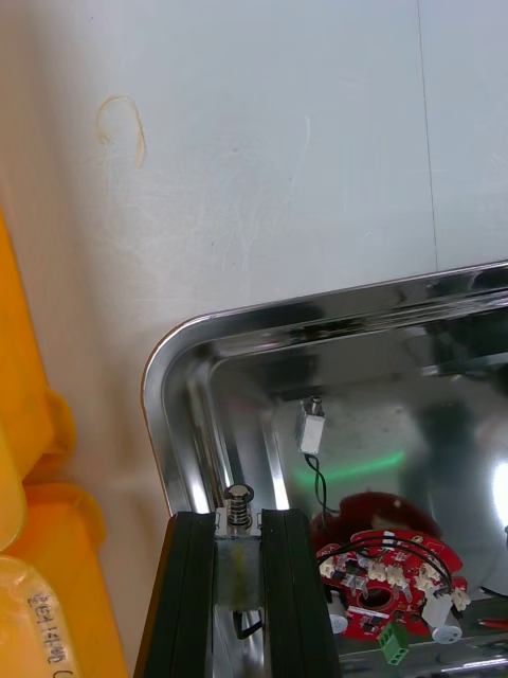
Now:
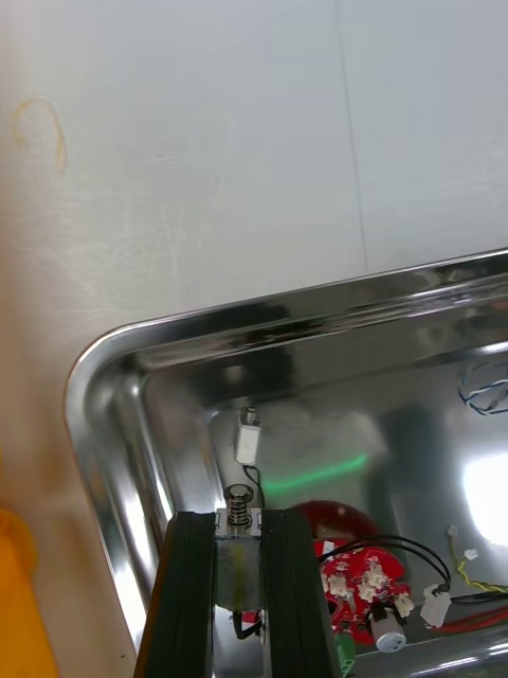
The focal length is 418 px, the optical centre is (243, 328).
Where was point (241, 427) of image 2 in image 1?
[306, 417]
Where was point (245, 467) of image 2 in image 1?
[307, 456]
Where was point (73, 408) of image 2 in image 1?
[150, 394]
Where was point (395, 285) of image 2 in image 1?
[471, 281]
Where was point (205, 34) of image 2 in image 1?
[284, 27]
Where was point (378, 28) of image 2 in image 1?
[462, 15]
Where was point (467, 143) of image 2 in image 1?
out of view
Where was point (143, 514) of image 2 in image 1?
[206, 496]
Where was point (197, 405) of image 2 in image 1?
[262, 394]
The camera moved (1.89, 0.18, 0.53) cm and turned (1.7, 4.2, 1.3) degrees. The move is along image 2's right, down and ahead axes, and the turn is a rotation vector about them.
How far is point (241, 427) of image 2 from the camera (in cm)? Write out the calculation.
In image 1: (306, 417)
Lens distortion: small
Corrected for the turn = (306, 417) rotated by (-1.7, -4.2, -1.3) degrees = (277, 428)
Disparity in x = 277 - 241 = 36 px
Pixels from centre = 277 - 243 = 34 px
Depth = (focal length * move right - pixels from centre * move ahead) / disparity = (418 * 1.89 - 34 * 0.53) / 36 = (790.02 - 18.02) / 36 = 772 / 36 = 21.4 cm
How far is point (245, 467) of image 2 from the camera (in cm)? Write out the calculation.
In image 1: (307, 456)
Lens distortion: small
Corrected for the turn = (307, 456) rotated by (-1.7, -4.2, -1.3) degrees = (279, 467)
Disparity in x = 279 - 245 = 34 px
Pixels from centre = 279 - 243 = 36 px
Depth = (focal length * move right - pixels from centre * move ahead) / disparity = (418 * 1.89 - 36 * 0.53) / 34 = (790.02 - 19.08) / 34 = 770.94 / 34 = 22.7 cm
